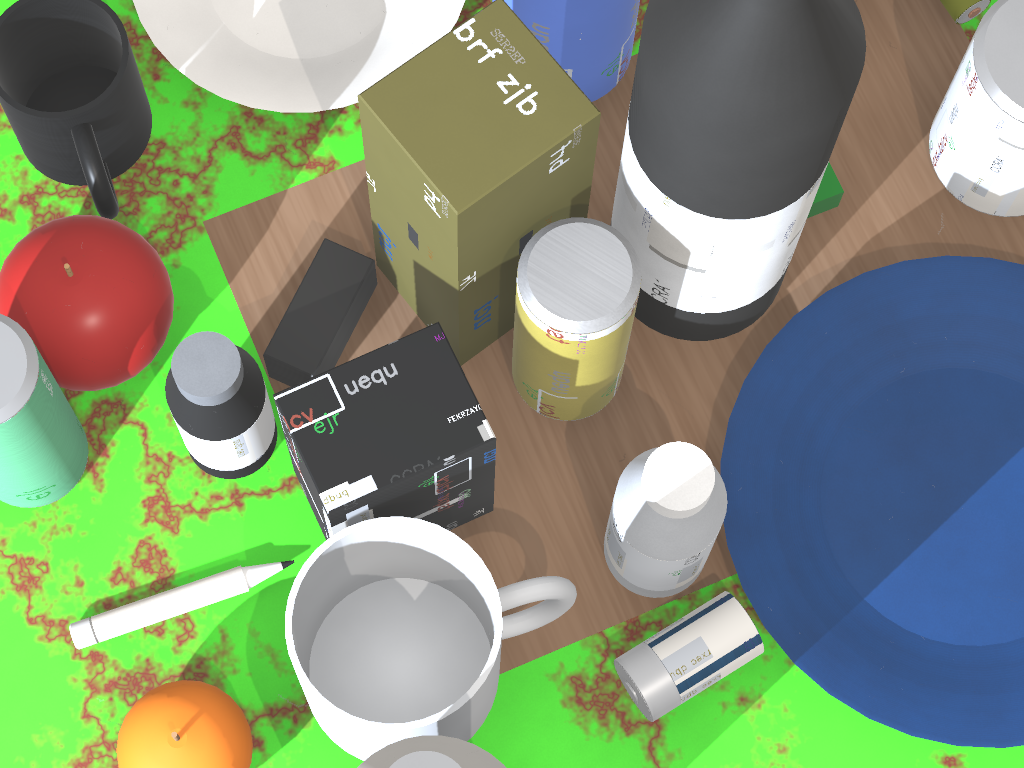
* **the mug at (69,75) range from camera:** 109.7 cm
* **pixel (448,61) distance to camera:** 89.5 cm
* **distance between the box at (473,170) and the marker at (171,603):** 26.6 cm
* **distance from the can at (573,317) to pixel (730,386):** 15.8 cm
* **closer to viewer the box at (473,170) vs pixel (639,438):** The box at (473,170)
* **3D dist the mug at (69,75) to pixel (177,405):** 22.5 cm
